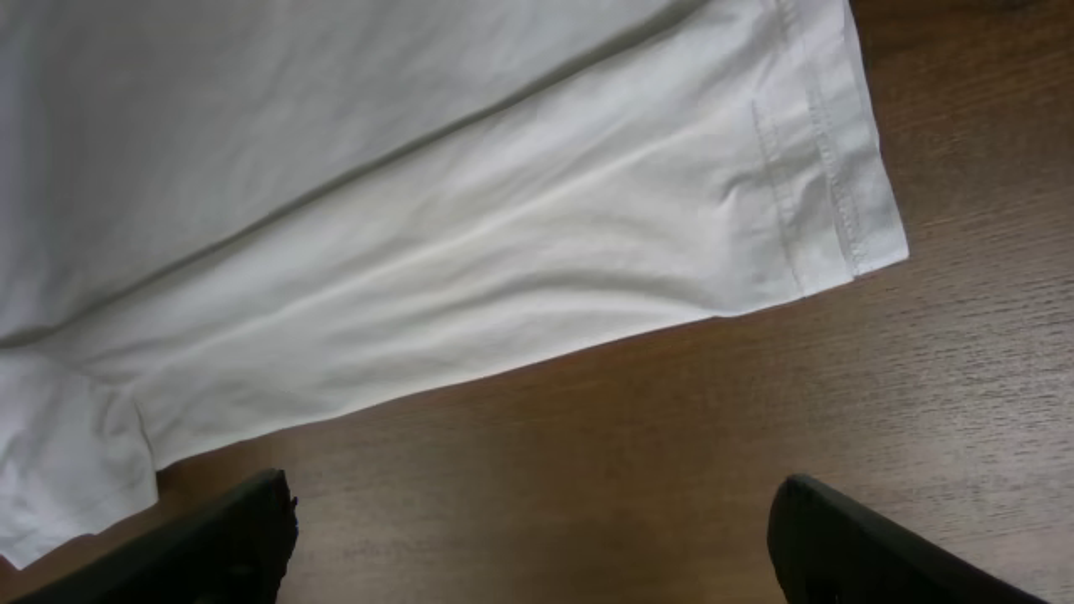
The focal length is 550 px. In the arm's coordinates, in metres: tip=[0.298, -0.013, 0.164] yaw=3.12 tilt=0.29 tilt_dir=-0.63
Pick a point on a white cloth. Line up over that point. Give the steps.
White cloth: at (662, 198)
Where the gripper would land: (621, 281)
Gap right in the picture ≈ 0.016 m
Gap up in the picture ≈ 0.038 m
Picture right, in the arm's axes = (cos(yaw), sin(yaw)) = (cos(3.12), sin(3.12)) = (-1.000, 0.022)
Picture up, in the arm's axes = (-sin(yaw), cos(yaw)) = (-0.022, -1.000)
Move = gap right * picture right + gap up * picture up = 0.016 * (-1.000, 0.022) + 0.038 * (-0.022, -1.000) = (-0.017, -0.038) m
Goal = tip + move = (0.298, -0.013) + (-0.017, -0.038) = (0.281, -0.051) m
Length of the move = sqrt((-0.017)^2 + (-0.038)^2) = 0.042 m
Lined up before moving (within 0.02 m)? 0.042 >= 0.02, so no
